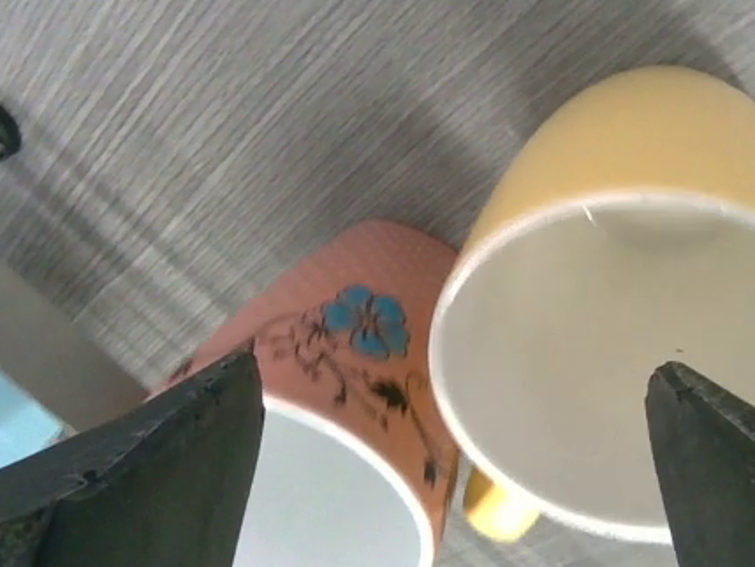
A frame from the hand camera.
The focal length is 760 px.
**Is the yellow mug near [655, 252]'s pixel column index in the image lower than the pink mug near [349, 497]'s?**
no

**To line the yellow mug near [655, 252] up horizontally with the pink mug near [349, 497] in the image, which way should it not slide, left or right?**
right

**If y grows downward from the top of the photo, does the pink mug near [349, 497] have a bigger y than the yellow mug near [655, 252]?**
yes

